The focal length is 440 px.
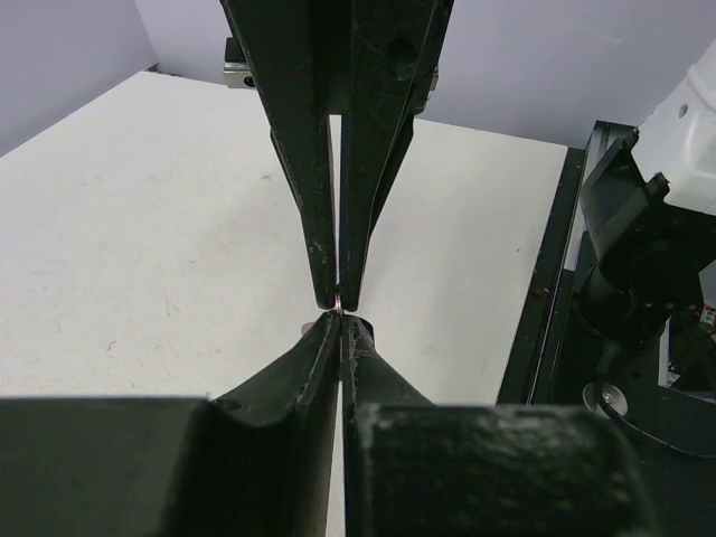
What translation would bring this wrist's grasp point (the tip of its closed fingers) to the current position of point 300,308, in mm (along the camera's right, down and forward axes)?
(-45, 14, 247)

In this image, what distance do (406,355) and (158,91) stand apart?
2.010 feet

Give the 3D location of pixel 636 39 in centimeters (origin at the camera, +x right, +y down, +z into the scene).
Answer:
(30.5, -25.4, 47.2)

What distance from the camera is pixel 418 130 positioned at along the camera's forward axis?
0.578m

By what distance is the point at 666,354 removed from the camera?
343 mm

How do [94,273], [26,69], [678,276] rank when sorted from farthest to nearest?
[26,69], [94,273], [678,276]

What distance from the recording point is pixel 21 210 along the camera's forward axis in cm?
51.8

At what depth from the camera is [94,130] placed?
2.077 feet

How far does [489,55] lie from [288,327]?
42.5 cm

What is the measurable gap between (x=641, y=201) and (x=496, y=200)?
23.7 cm

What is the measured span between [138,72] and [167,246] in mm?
485

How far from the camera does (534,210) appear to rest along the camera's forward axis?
0.462 metres

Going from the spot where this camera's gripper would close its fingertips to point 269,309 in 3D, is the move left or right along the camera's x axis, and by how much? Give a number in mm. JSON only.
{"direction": "left", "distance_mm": 73}

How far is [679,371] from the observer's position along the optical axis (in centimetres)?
33.7

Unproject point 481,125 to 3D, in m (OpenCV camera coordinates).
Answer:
(0.177, -0.207, 0.615)

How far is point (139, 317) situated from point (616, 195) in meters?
0.393

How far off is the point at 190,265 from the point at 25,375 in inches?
6.50

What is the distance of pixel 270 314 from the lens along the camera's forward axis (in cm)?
39.4

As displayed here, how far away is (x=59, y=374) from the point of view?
0.367m

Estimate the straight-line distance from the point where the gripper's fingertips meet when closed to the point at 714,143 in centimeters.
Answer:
20.8

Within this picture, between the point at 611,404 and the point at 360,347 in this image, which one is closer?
the point at 360,347

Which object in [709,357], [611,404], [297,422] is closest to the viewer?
[297,422]

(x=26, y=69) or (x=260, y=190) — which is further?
(x=26, y=69)

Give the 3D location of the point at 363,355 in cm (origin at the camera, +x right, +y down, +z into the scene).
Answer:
(0.2, 1.9, 10.4)

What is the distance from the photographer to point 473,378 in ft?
1.122

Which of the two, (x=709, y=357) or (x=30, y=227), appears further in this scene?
(x=30, y=227)

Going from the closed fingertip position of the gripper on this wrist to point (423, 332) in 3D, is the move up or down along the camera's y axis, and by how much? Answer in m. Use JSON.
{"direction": "down", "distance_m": 0.033}
